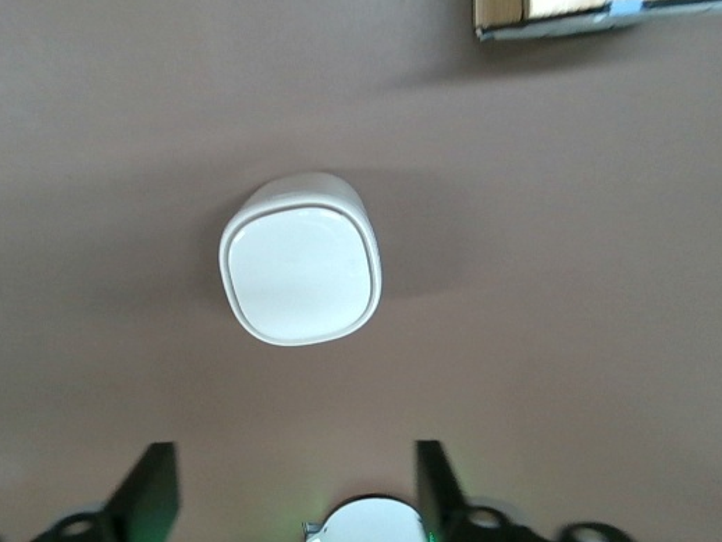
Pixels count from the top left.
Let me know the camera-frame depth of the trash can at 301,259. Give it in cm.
Approximately 44.6 cm
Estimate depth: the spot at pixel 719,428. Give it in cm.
Approximately 69.1 cm
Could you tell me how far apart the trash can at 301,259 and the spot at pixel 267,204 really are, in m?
Approximately 0.053 m
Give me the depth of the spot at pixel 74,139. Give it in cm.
Approximately 53.0 cm
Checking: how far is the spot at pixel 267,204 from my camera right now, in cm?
Approximately 43.1 cm
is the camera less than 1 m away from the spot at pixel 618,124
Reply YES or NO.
YES
